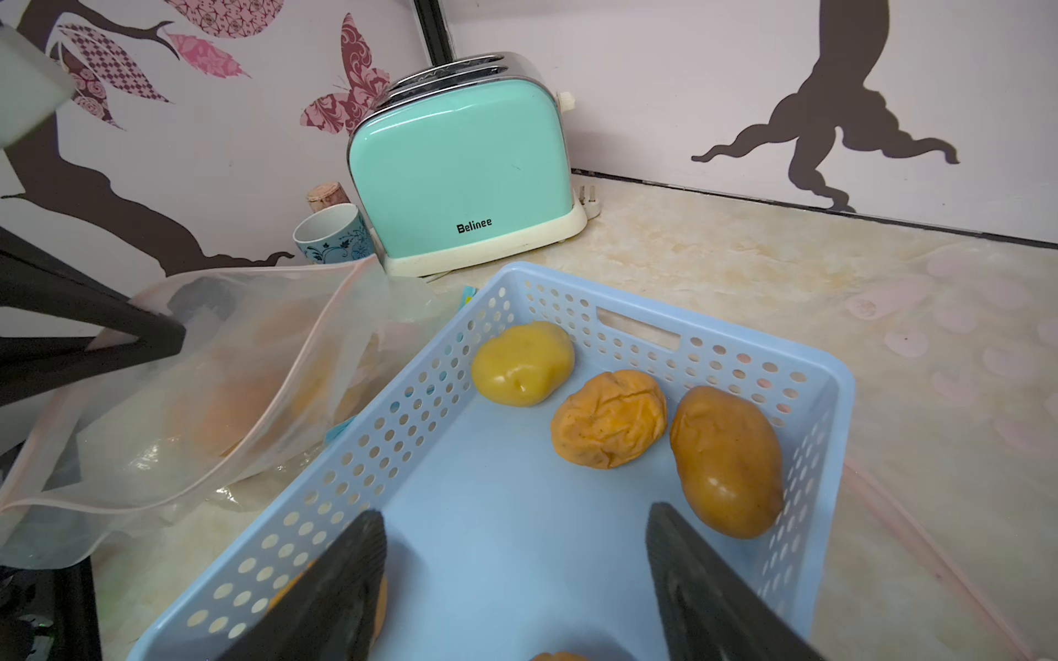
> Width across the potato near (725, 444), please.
0.061 m
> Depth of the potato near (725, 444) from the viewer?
0.223 m
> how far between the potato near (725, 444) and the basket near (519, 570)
0.153 m
